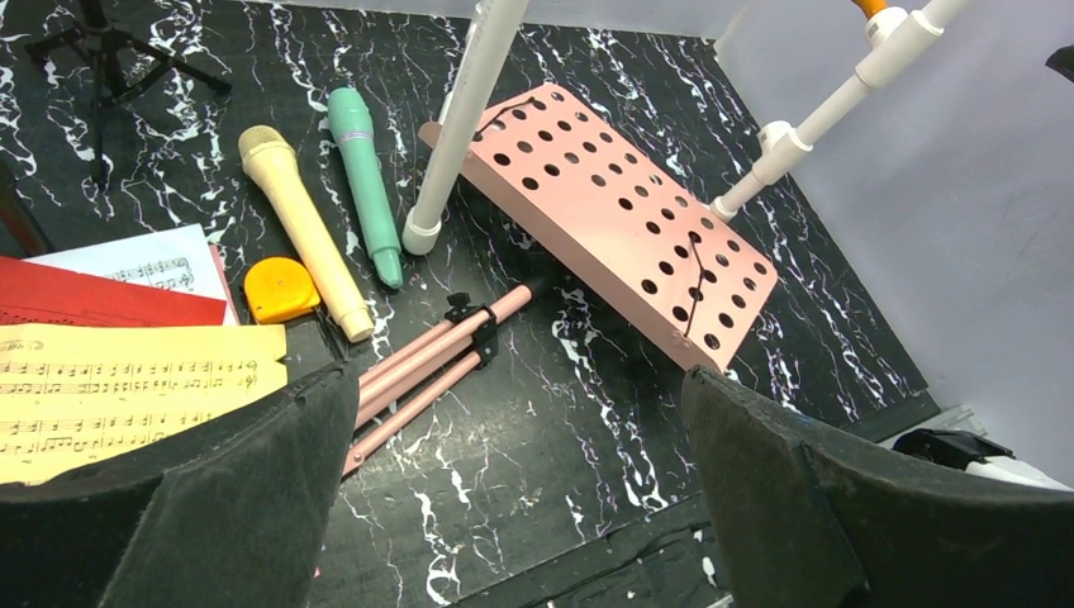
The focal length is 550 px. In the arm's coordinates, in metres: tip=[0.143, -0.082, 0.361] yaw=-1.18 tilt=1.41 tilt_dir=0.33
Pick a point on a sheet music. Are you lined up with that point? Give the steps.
Sheet music: at (162, 260)
Spot straight below the gripper: (365, 539)
Error right in the image ≈ -0.200 m
Error up in the image ≈ 0.202 m
Image right, in the arm's axes = (cos(yaw), sin(yaw)) = (cos(-1.18), sin(-1.18)) = (0.381, -0.925)
Image up, in the arm's axes = (-sin(yaw), cos(yaw)) = (0.925, 0.381)
Move = error right × image right + error up × image up = -0.200 × (0.381, -0.925) + 0.202 × (0.925, 0.381) = (0.111, 0.262) m
Target = tip + move = (0.143, -0.082) + (0.111, 0.262) = (0.254, 0.180) m
Distance to move = √(0.111² + 0.262²) = 0.285 m
Lined up (within 0.02 m)? 0.285 ≥ 0.02, so no
